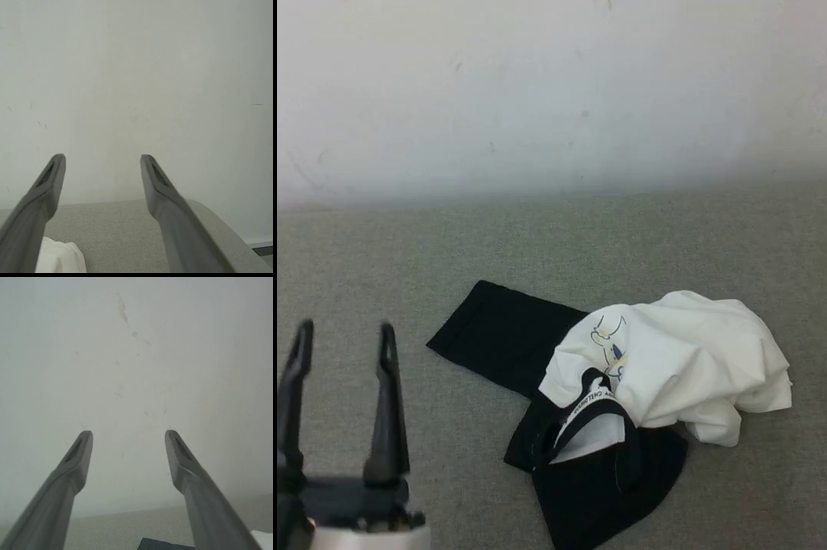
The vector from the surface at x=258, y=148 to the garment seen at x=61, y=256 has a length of 65 cm.
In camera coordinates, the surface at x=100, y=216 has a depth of 45 cm.
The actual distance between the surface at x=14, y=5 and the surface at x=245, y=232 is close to 102 cm.
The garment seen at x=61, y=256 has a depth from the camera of 25 cm.
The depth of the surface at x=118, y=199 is 65 cm.
